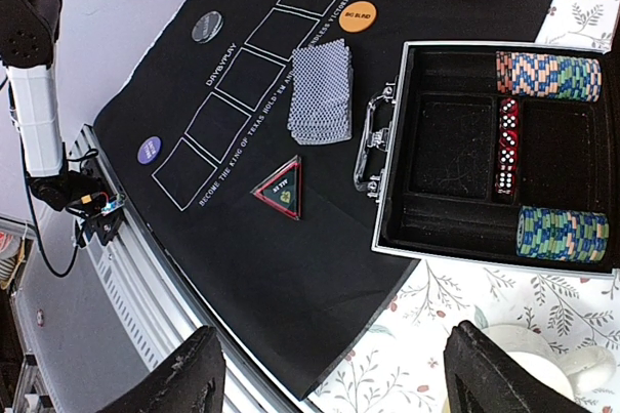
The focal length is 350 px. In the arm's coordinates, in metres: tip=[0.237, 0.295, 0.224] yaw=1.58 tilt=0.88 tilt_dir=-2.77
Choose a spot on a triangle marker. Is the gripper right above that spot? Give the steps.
Triangle marker: at (279, 190)
Going straight down, the gripper lands at: (432, 305)
Error right in the picture ~ -0.149 m
Error up in the picture ~ 0.125 m
Picture right, in the arm's axes = (cos(yaw), sin(yaw)) = (cos(1.58), sin(1.58)) = (-0.009, 1.000)
Picture up, in the arm's axes = (-sin(yaw), cos(yaw)) = (-1.000, -0.009)
Move = error right * picture right + error up * picture up = -0.149 * (-0.009, 1.000) + 0.125 * (-1.000, -0.009) = (-0.124, -0.150) m
New position = tip + move = (0.237, 0.295) + (-0.124, -0.150) = (0.113, 0.145) m
Length of the move = sqrt((-0.124)**2 + (-0.150)**2) = 0.195 m
Lined up (within 0.02 m)? 0.195 >= 0.02, so no
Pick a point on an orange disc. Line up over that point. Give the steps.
Orange disc: at (359, 15)
Going straight down, the gripper lands at: (432, 305)
Error right in the picture ~ -0.045 m
Error up in the picture ~ 0.331 m
Picture right, in the arm's axes = (cos(yaw), sin(yaw)) = (cos(1.58), sin(1.58)) = (-0.009, 1.000)
Picture up, in the arm's axes = (-sin(yaw), cos(yaw)) = (-1.000, -0.009)
Move = error right * picture right + error up * picture up = -0.045 * (-0.009, 1.000) + 0.331 * (-1.000, -0.009) = (-0.331, -0.048) m
New position = tip + move = (0.237, 0.295) + (-0.331, -0.048) = (-0.094, 0.247) m
Length of the move = sqrt((-0.331)**2 + (-0.048)**2) = 0.334 m
Lined up already (within 0.02 m)? 0.334 >= 0.02, so no
